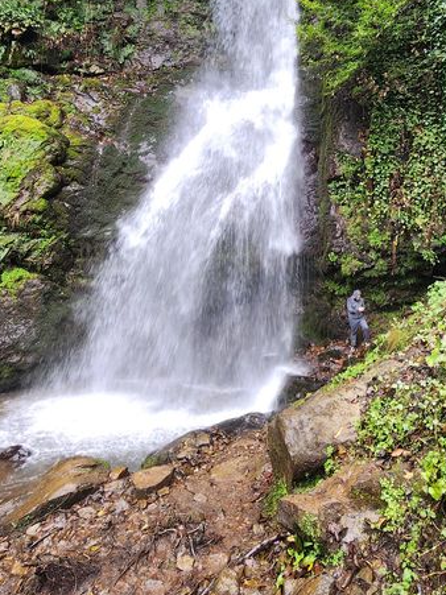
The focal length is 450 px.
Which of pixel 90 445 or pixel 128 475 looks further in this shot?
pixel 90 445

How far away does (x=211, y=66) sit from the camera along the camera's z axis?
11.6 meters

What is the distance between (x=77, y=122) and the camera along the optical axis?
10062mm

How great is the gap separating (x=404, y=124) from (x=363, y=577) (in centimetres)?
619

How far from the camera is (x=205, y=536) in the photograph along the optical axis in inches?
166

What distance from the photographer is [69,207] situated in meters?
9.05

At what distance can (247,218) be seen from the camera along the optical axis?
28.6 ft

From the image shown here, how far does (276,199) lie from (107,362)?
436 centimetres

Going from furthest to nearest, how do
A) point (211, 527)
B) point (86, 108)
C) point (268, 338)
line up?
point (86, 108) → point (268, 338) → point (211, 527)

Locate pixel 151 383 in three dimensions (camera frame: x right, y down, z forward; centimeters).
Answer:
(-120, 138, 831)

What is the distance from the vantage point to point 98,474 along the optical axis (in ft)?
17.8

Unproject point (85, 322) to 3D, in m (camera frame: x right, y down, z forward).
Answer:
(-2.49, 0.35, 8.73)

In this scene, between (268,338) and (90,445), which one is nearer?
(90,445)

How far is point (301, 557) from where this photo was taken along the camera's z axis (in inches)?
127

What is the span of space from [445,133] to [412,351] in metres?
4.16

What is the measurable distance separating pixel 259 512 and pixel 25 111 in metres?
8.91

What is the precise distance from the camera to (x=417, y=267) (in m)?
6.77

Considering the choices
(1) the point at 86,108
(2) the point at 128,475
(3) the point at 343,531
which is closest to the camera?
(3) the point at 343,531

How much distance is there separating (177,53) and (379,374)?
11179 millimetres

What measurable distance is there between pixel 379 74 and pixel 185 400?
20.6 feet

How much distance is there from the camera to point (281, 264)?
8.34 meters

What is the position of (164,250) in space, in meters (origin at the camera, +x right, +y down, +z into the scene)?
(-1.14, -1.03, 9.02)

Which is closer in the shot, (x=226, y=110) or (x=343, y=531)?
(x=343, y=531)
